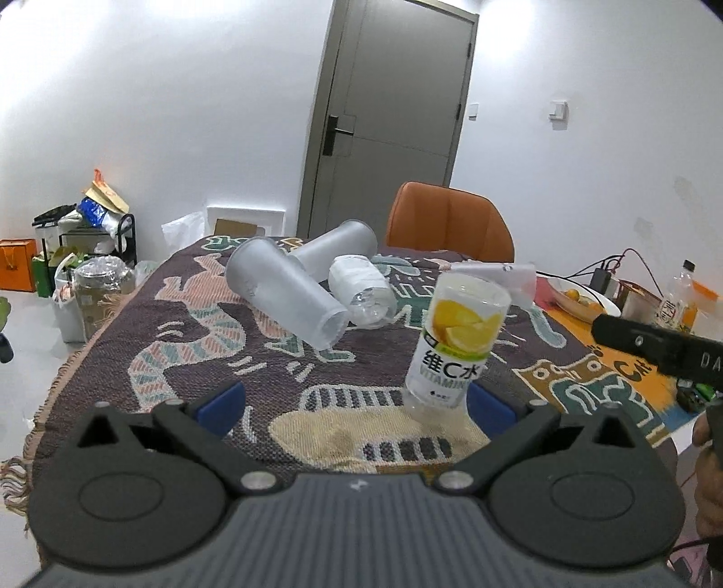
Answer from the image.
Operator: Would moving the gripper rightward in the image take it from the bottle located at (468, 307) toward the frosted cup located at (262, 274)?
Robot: No
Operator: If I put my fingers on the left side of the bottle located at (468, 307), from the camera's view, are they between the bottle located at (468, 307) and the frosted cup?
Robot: Yes
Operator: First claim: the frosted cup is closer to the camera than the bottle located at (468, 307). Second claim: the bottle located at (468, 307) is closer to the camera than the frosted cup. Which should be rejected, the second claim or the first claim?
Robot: The first claim
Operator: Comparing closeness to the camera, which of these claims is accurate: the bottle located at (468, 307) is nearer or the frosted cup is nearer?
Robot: The bottle is nearer
